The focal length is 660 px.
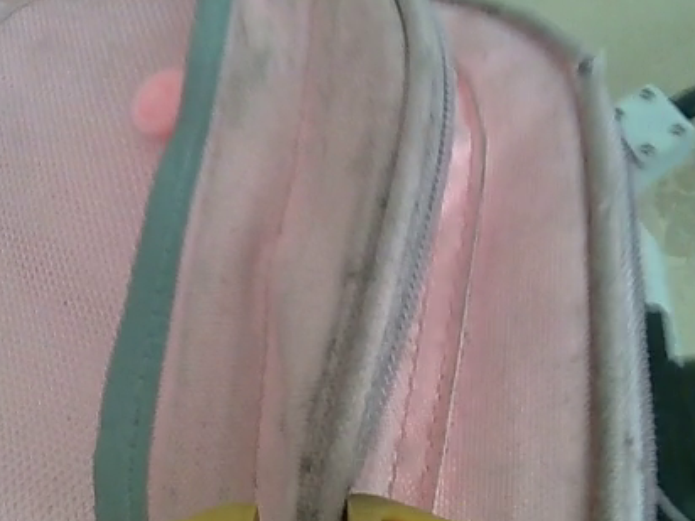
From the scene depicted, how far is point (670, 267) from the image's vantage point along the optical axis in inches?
17.31

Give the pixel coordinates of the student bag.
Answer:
[12,393]

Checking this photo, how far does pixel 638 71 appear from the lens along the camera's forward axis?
491 mm

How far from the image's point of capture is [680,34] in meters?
0.524

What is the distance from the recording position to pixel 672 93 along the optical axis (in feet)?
1.631

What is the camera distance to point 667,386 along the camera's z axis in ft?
0.560

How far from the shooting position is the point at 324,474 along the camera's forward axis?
94 mm
